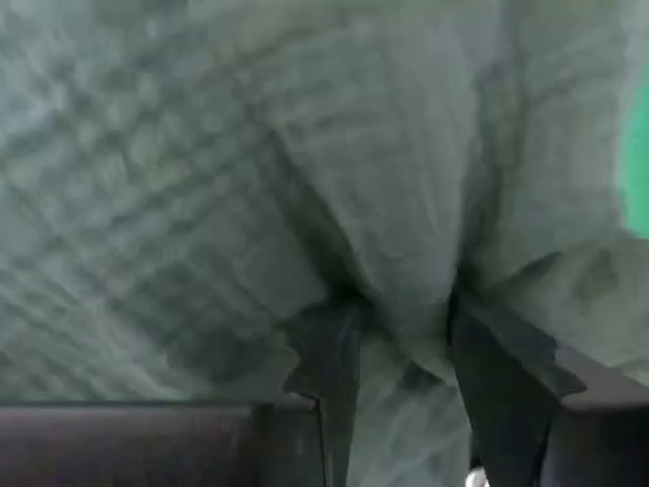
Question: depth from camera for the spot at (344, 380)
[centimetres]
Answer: 8.6 cm from the camera.

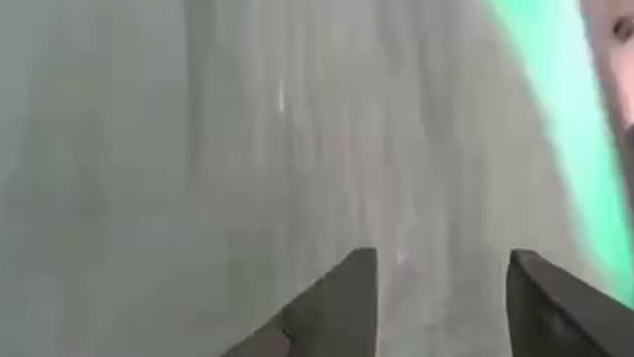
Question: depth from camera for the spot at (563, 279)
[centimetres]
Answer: 8.7 cm from the camera.

